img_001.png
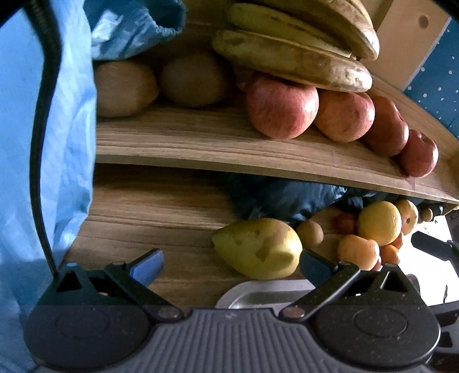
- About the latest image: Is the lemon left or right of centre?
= right
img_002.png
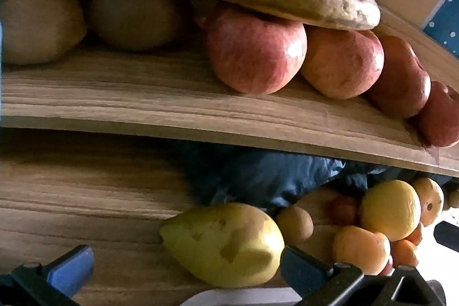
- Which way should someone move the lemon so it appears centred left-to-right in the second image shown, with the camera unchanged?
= left
